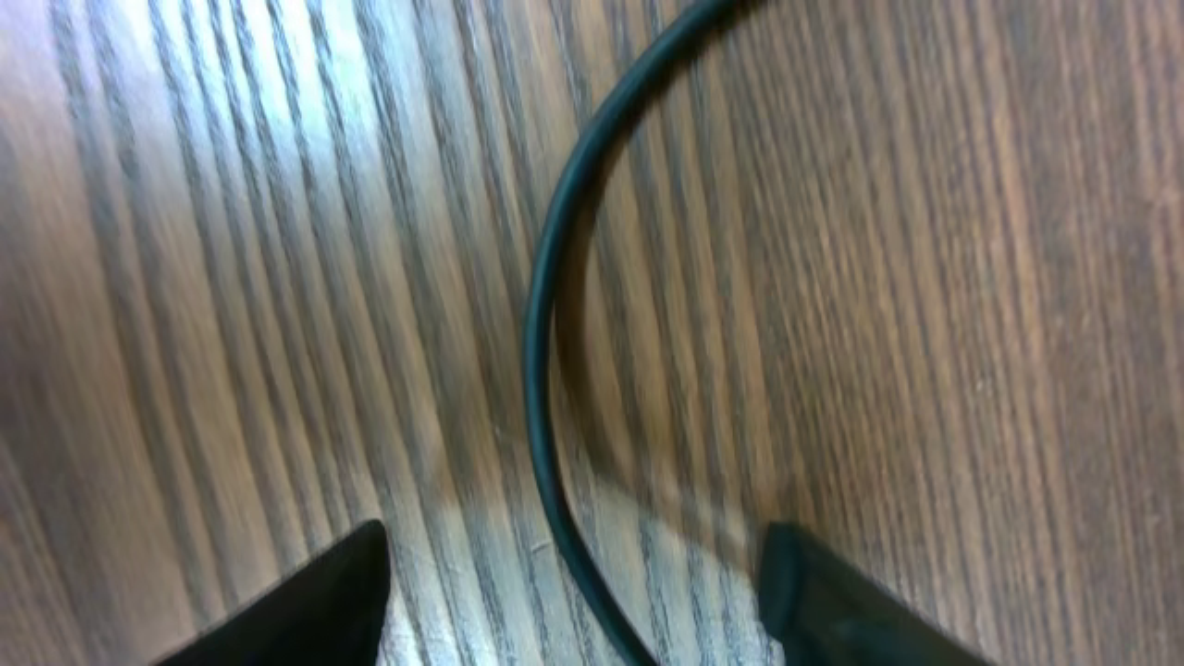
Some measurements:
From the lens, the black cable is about 0.092 m away.
